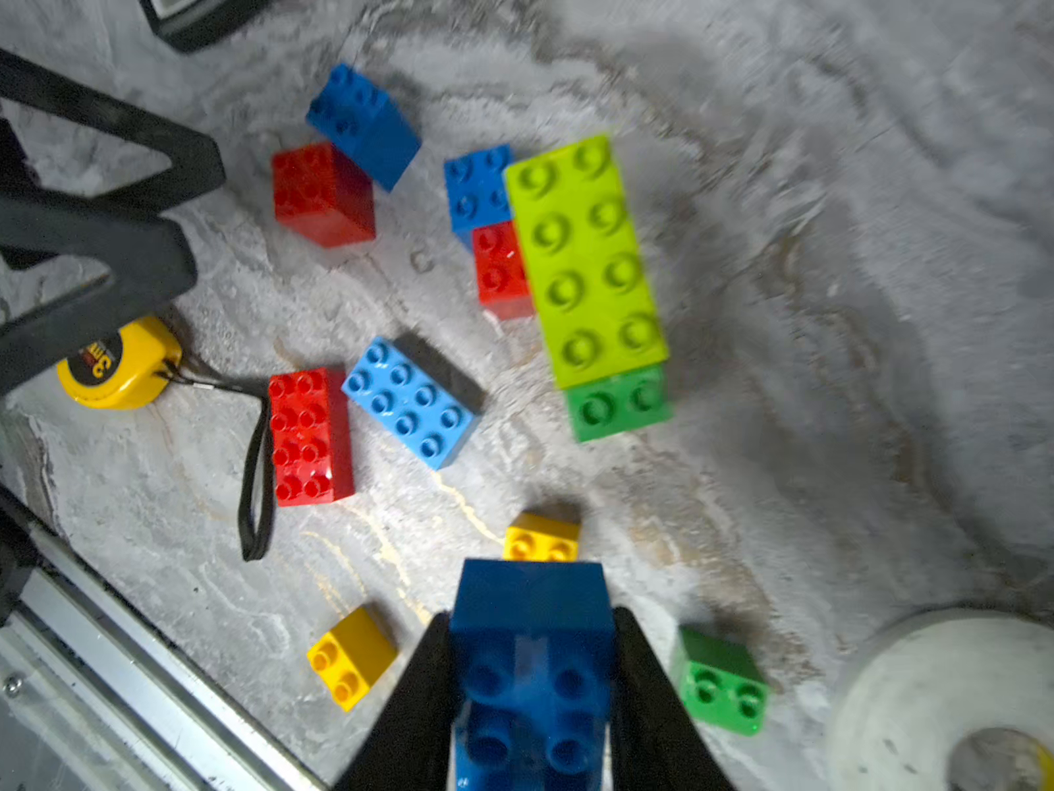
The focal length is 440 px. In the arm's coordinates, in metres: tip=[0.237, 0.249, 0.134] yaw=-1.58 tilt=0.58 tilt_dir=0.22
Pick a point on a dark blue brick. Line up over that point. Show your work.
Dark blue brick: at (531, 657)
Spot straight below the gripper: (535, 640)
Error right in the picture ≈ 0.001 m
Error up in the picture ≈ 0.002 m
Picture right, in the arm's axes = (cos(yaw), sin(yaw)) = (cos(-1.58), sin(-1.58)) = (-0.009, -1.000)
Picture up, in the arm's axes = (-sin(yaw), cos(yaw)) = (1.000, -0.009)
Move = error right × picture right + error up × picture up = 0.001 × (-0.009, -1.000) + 0.002 × (1.000, -0.009) = (0.002, -0.001) m
Goal = tip + move = (0.237, 0.249) + (0.002, -0.001) = (0.239, 0.248) m
Length of the move = √(0.002² + (-0.001)²) = 0.002 m
Lined up before moving (within 0.02 m)? 0.002 < 0.02, so yes
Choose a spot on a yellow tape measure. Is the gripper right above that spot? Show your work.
Yellow tape measure: at (119, 370)
Spot straight below the gripper: (535, 640)
Error right in the picture ≈ -0.241 m
Error up in the picture ≈ 0.072 m
Picture right, in the arm's axes = (cos(yaw), sin(yaw)) = (cos(-1.58), sin(-1.58)) = (-0.009, -1.000)
Picture up, in the arm's axes = (-sin(yaw), cos(yaw)) = (1.000, -0.009)
Move = error right × picture right + error up × picture up = -0.241 × (-0.009, -1.000) + 0.072 × (1.000, -0.009) = (0.074, 0.240) m
Goal = tip + move = (0.237, 0.249) + (0.074, 0.240) = (0.311, 0.489) m
Length of the move = √(0.074² + 0.240²) = 0.251 m
Lined up (within 0.02 m)? 0.251 ≥ 0.02, so no
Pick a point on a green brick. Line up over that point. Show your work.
Green brick: at (616, 405)
Spot straight below the gripper: (535, 640)
Error right in the picture ≈ 0.020 m
Error up in the picture ≈ 0.050 m
Picture right, in the arm's axes = (cos(yaw), sin(yaw)) = (cos(-1.58), sin(-1.58)) = (-0.009, -1.000)
Picture up, in the arm's axes = (-sin(yaw), cos(yaw)) = (1.000, -0.009)
Move = error right × picture right + error up × picture up = 0.020 × (-0.009, -1.000) + 0.050 × (1.000, -0.009) = (0.050, -0.020) m
Goal = tip + move = (0.237, 0.249) + (0.050, -0.020) = (0.287, 0.229) m
Length of the move = √(0.050² + (-0.020)²) = 0.054 m
Lined up before moving (within 0.02 m)? 0.054 ≥ 0.02, so no
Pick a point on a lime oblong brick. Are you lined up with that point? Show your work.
Lime oblong brick: at (583, 260)
Spot straight below the gripper: (535, 640)
Error right in the picture ≈ 0.010 m
Error up in the picture ≈ 0.087 m
Picture right, in the arm's axes = (cos(yaw), sin(yaw)) = (cos(-1.58), sin(-1.58)) = (-0.009, -1.000)
Picture up, in the arm's axes = (-sin(yaw), cos(yaw)) = (1.000, -0.009)
Move = error right × picture right + error up × picture up = 0.010 × (-0.009, -1.000) + 0.087 × (1.000, -0.009) = (0.087, -0.011) m
Goal = tip + move = (0.237, 0.249) + (0.087, -0.011) = (0.324, 0.238) m
Length of the move = √(0.087² + (-0.011)²) = 0.088 m
Lined up (within 0.02 m)? 0.088 ≥ 0.02, so no
